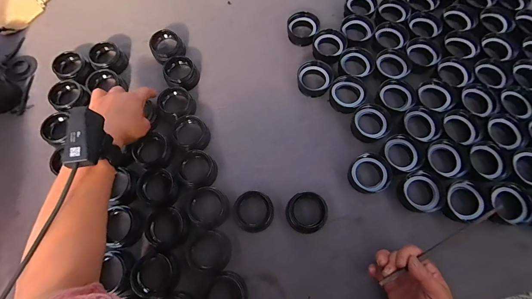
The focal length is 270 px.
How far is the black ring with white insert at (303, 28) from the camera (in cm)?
56.2
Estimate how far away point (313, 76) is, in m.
0.489
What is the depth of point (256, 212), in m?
0.425
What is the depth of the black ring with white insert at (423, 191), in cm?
43.3
